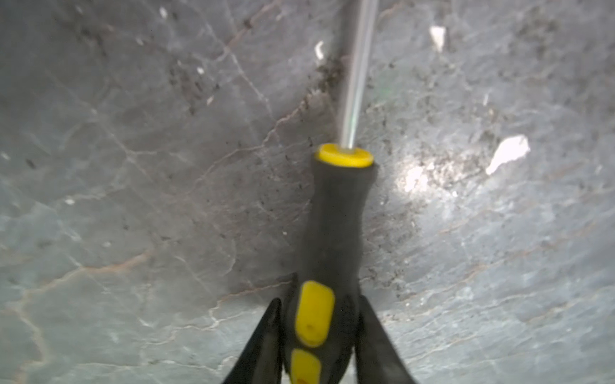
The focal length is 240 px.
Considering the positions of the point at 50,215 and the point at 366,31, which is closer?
the point at 366,31

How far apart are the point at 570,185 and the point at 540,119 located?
0.03m

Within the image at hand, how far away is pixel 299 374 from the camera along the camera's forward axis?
7.6cm

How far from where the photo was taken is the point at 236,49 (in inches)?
2.51

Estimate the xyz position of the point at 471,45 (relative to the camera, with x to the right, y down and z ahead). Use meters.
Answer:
(0.042, -0.035, 0.058)

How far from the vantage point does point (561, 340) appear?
98mm

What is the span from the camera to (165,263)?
0.10m

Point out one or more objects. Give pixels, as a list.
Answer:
- screwdriver [332, 232]

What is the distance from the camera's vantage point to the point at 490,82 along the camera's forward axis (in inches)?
2.40

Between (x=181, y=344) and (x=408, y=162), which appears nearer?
(x=408, y=162)

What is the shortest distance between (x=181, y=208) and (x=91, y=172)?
0.03 meters

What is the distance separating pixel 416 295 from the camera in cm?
9.5

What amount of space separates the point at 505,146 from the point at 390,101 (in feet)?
0.12

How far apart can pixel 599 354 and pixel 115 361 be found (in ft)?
0.73

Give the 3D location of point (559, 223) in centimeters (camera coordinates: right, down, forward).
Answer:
(8.4, 1.0, 7.6)

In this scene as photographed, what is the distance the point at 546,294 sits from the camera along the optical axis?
89 millimetres

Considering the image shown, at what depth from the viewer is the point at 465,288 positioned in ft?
0.30

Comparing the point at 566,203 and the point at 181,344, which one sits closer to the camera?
the point at 566,203
